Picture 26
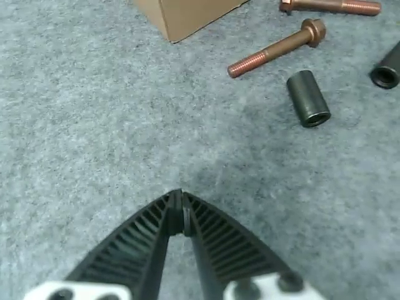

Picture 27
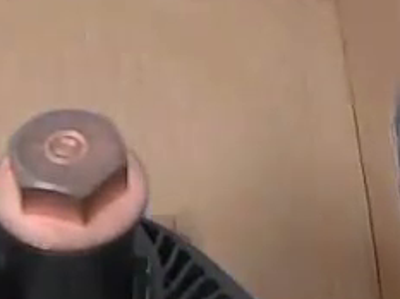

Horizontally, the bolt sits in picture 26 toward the right.
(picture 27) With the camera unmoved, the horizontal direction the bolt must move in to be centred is right.
